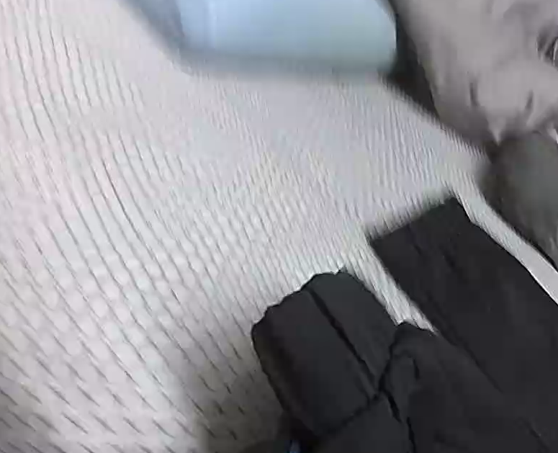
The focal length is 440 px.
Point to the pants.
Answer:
[510,346]

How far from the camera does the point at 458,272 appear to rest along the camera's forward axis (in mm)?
292

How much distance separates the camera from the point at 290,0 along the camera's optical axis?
1.205ft

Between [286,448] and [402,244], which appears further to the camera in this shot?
[402,244]

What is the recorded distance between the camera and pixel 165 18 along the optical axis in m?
0.322

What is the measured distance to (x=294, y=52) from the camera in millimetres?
415

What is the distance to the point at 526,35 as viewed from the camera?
59.4 cm

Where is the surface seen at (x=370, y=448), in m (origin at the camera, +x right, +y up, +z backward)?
(0.021, -0.054, -0.099)

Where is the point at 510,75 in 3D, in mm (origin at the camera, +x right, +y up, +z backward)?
(317, 231, -557)

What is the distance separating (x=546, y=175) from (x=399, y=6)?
0.957ft

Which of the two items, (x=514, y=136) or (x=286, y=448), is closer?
(x=286, y=448)

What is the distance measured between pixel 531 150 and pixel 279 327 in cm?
53.6

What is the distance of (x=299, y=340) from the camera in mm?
125

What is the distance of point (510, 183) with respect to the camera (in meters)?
0.514

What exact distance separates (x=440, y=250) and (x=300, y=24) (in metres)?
0.247

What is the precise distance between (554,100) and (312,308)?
64.0cm

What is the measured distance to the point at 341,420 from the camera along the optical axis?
107 mm
